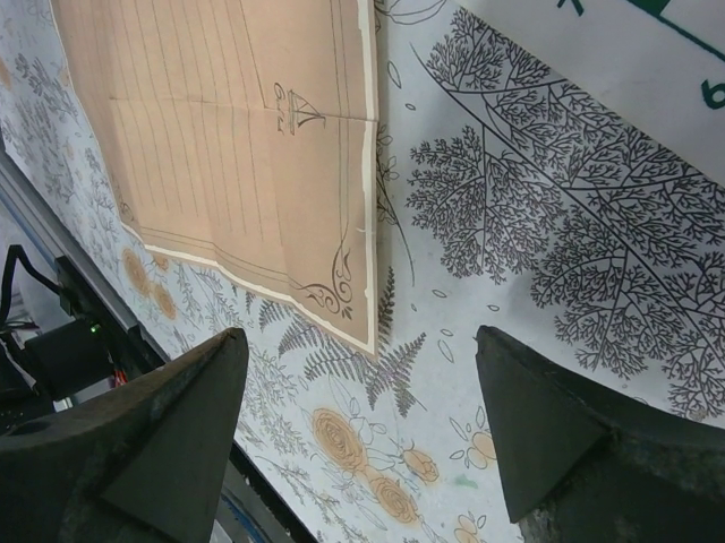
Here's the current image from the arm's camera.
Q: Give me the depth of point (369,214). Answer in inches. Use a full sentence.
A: The distance between the lens and point (369,214) is 6.9 inches.
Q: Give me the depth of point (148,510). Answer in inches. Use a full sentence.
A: The distance between the lens and point (148,510) is 3.3 inches.
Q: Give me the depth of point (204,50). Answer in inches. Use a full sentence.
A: The distance between the lens and point (204,50) is 8.5 inches.
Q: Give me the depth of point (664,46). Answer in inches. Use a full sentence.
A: The distance between the lens and point (664,46) is 4.2 inches.
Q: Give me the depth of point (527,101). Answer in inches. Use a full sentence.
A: The distance between the lens and point (527,101) is 5.1 inches.
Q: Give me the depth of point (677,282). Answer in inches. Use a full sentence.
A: The distance between the lens and point (677,282) is 4.8 inches.
